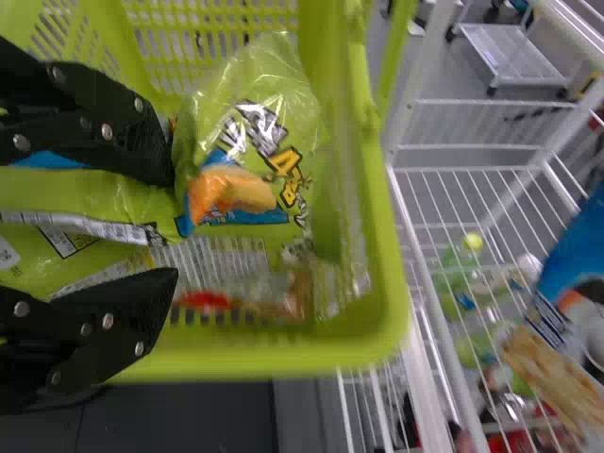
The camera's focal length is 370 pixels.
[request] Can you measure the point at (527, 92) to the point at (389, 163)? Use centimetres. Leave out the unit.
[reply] 180.0
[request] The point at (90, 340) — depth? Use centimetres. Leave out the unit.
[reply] 12.2
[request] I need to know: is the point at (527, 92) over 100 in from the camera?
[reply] nope
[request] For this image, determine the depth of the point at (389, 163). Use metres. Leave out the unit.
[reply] 0.518
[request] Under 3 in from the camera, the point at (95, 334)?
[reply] nope
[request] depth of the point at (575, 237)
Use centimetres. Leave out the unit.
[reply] 32.8
